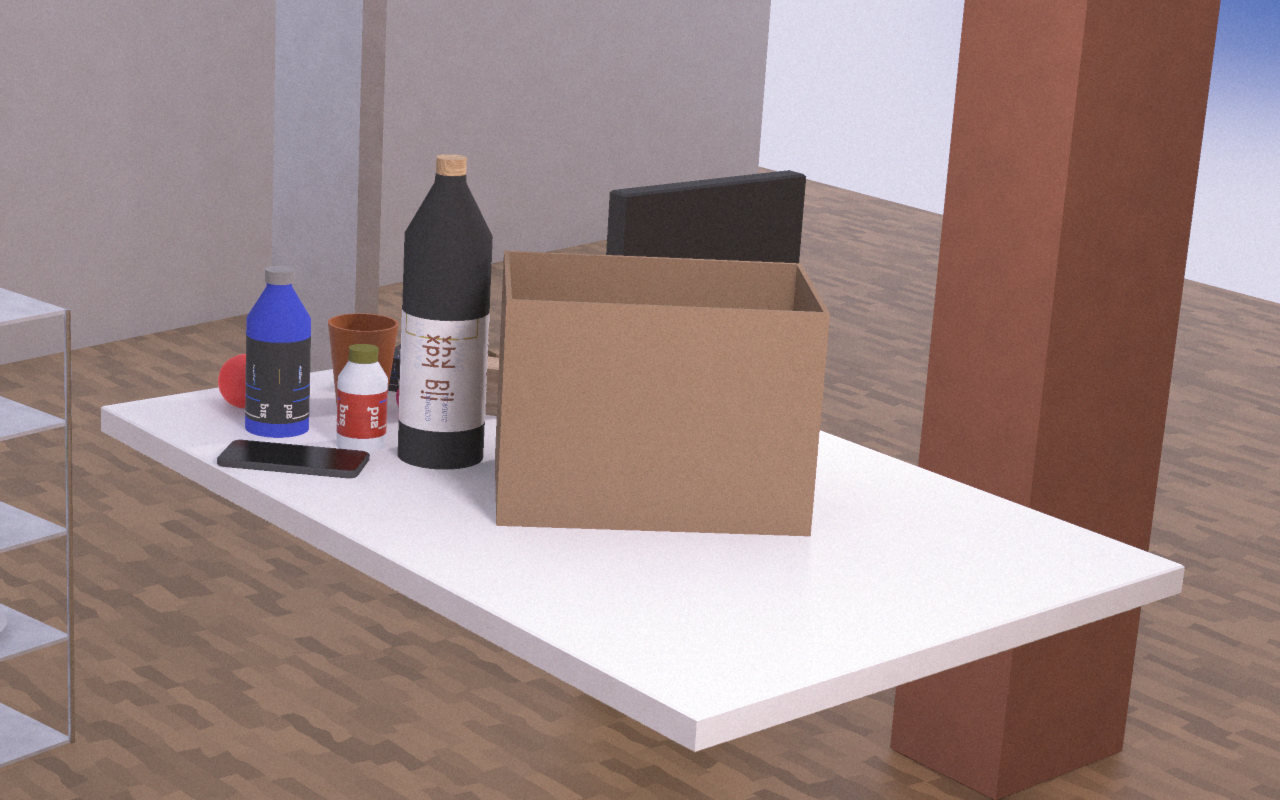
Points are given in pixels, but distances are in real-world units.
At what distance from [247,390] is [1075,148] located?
1383 millimetres

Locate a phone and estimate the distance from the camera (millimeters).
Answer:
[293, 459], 2306 millimeters

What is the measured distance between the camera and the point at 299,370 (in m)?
2.387

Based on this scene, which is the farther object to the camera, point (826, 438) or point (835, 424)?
point (835, 424)

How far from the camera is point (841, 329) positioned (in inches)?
246.19

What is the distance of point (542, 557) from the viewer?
2.107 m

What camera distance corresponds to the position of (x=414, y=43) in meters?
6.291

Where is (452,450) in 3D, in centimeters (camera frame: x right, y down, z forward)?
(-18.9, 5.1, 232.6)

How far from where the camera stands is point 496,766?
3.560 m

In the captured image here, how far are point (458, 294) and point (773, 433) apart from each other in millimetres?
351

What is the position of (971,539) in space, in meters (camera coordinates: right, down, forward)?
(0.319, 0.134, 2.224)

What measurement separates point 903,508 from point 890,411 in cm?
325.2

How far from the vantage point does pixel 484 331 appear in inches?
91.18

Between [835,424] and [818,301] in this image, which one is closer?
[818,301]

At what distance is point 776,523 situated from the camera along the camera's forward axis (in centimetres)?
219.9

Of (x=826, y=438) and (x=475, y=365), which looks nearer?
(x=475, y=365)

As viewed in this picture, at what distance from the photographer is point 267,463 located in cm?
229.0

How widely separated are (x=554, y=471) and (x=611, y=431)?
0.216ft
